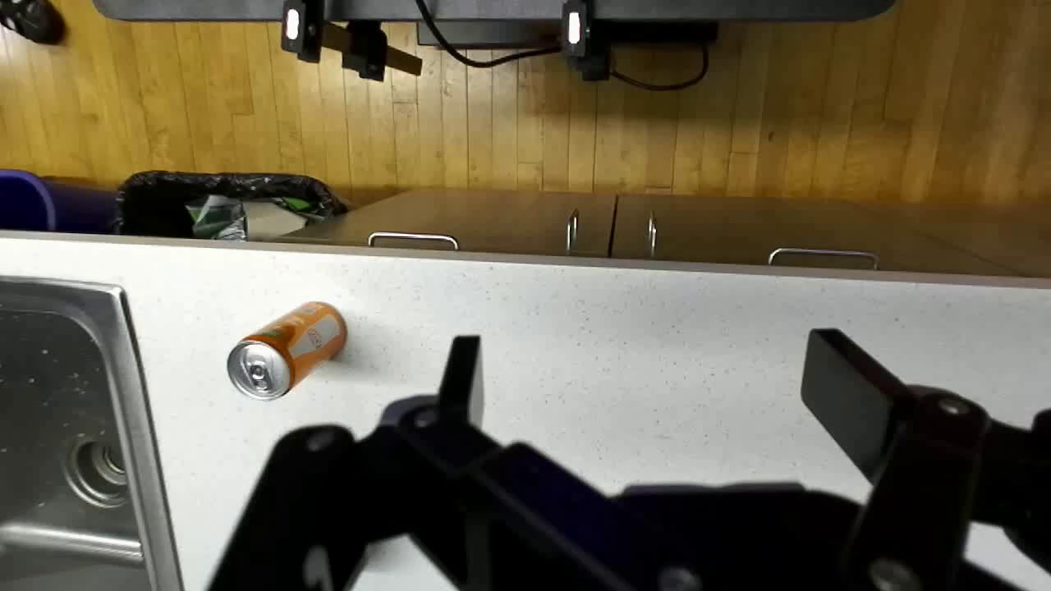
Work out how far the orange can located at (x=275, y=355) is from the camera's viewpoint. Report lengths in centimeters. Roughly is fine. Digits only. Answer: 48
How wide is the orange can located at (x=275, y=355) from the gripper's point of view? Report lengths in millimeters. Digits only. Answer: 51
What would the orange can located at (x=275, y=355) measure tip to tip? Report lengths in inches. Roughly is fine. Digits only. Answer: 4
